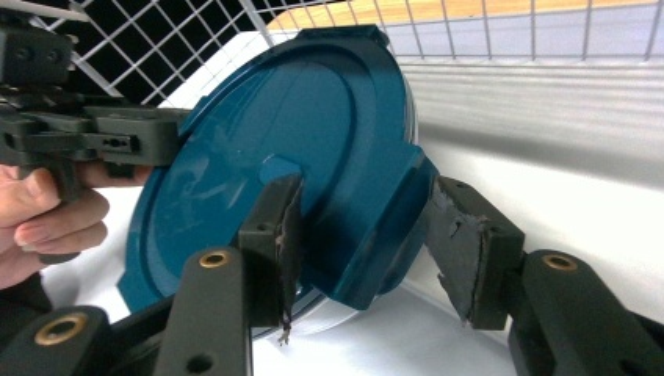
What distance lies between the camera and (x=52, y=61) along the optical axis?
8.41 inches

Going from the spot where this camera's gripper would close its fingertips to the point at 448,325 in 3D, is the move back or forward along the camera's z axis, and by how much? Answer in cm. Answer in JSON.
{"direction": "forward", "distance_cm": 3.4}

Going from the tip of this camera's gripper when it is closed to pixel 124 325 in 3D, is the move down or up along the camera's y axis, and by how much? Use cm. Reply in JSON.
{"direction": "down", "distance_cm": 1.7}

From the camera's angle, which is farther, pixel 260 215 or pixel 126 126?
pixel 126 126

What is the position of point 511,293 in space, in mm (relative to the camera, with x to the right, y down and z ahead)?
(36, 21, 67)

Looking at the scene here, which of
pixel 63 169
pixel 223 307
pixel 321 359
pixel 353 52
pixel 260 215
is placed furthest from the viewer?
pixel 63 169

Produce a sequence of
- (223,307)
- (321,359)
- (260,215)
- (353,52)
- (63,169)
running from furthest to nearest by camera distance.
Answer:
(63,169) → (321,359) → (353,52) → (260,215) → (223,307)

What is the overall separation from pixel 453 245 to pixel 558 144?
0.12m

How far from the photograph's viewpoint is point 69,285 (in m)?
0.30

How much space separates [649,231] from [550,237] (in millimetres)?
31

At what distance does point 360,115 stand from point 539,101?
13.0cm

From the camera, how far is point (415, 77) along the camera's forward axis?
0.24m

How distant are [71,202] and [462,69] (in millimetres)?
268

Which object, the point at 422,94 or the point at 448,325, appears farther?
the point at 422,94

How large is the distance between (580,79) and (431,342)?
156mm

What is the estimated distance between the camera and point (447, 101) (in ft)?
0.70

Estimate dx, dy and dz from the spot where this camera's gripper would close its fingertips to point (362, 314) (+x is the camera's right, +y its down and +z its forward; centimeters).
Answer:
(0.6, 5.5, 5.4)

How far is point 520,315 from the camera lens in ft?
0.21

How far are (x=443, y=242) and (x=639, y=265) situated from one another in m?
0.09

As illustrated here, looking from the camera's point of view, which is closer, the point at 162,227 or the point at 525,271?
the point at 525,271

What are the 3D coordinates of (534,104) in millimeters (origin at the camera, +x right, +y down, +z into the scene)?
(109, -45, 181)

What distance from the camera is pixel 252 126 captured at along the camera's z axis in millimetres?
161

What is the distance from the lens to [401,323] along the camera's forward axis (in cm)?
15.5

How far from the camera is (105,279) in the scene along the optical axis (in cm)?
28.2

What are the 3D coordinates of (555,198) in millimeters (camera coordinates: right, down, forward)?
(96, 5, 145)

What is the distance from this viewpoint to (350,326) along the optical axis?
165 mm

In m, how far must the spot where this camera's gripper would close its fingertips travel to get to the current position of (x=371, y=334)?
0.08
